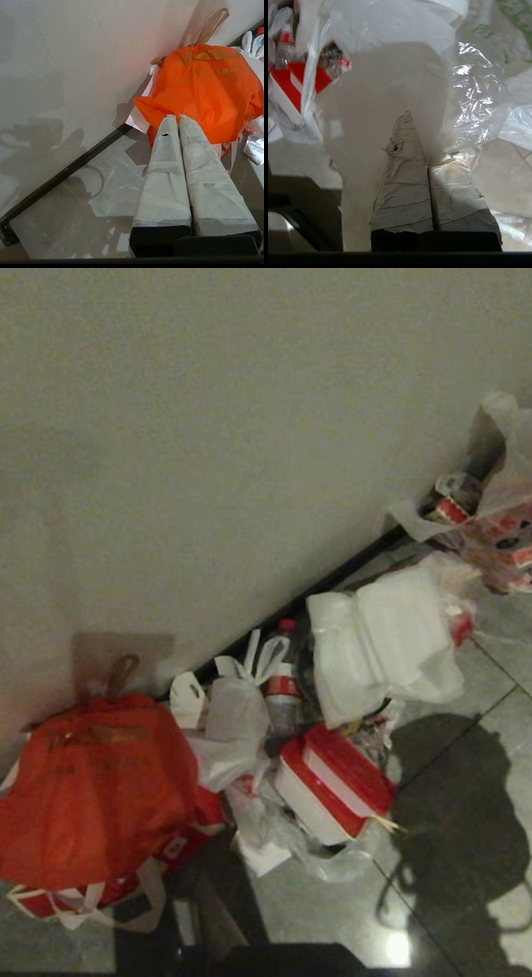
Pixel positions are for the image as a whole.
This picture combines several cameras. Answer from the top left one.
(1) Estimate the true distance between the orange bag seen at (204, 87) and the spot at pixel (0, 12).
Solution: 306 millimetres
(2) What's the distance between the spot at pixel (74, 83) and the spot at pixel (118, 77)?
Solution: Just about 98 millimetres.
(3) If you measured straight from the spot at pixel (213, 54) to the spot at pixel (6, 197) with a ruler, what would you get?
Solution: Around 559 millimetres.
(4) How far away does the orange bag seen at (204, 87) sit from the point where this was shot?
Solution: About 409 millimetres.
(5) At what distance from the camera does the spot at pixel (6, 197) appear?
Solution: Somewhere near 588 millimetres.
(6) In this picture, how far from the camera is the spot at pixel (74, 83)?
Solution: Around 392 millimetres.
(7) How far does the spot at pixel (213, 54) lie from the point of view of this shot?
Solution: Estimated at 428 millimetres.
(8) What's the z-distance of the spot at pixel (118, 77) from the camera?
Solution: Around 461 millimetres.
